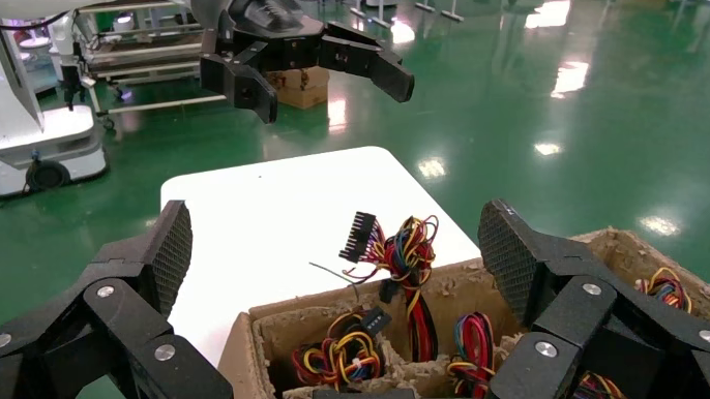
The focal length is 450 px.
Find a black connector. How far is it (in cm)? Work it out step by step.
Pixel: (351, 253)
Edge pixels: (349, 260), (368, 214)
Apparent span = √((368 − 349)² + (260 − 214)²) = 50 px
Physical span ≈ 4.9 cm
Depth = focal length × physical span / apparent span = 450 × 4.9 / 50 = 44.1 cm
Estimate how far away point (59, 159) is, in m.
2.275
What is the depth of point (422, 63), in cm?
351.8
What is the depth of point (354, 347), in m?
0.345
